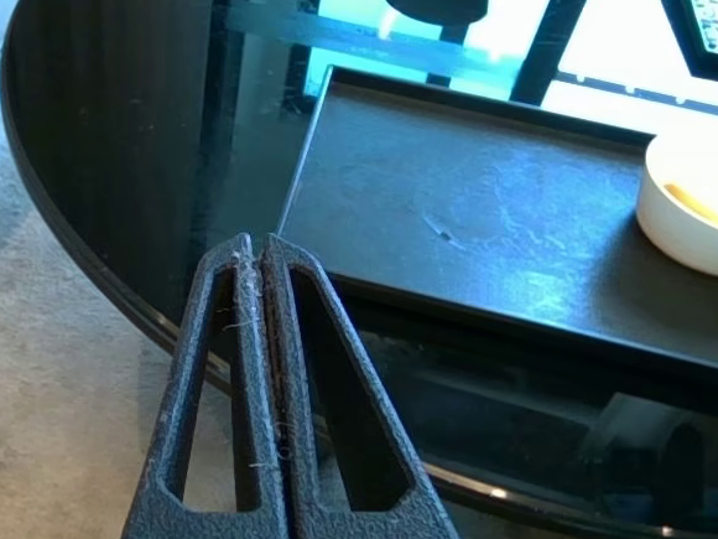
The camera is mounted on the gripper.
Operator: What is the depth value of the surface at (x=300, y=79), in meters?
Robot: 0.700 m
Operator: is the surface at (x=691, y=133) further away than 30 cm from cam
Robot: yep
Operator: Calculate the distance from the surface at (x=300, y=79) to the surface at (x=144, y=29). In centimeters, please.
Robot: 14.9 cm
